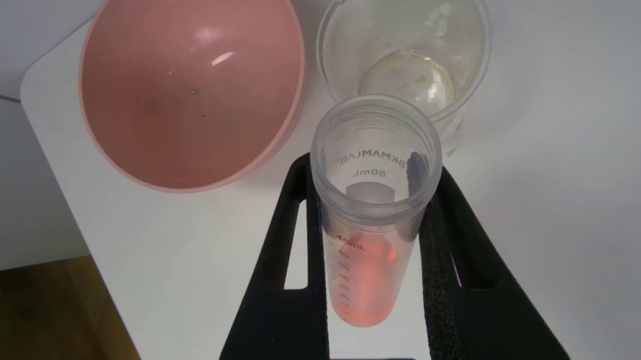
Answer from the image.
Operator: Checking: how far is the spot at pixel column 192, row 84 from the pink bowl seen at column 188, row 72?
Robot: About 0.4 inches.
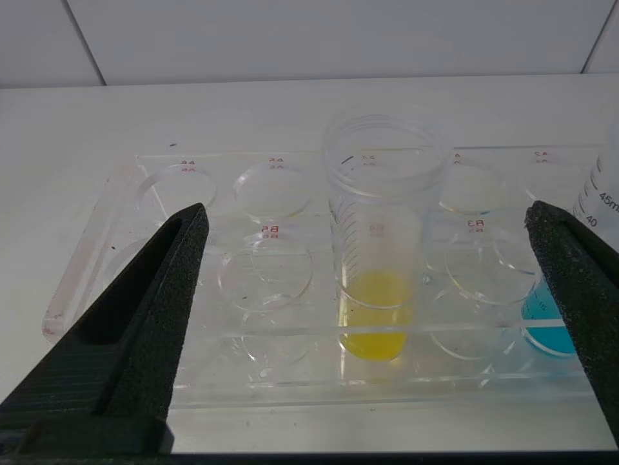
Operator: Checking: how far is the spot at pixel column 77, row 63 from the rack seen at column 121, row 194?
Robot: About 5.8 inches.
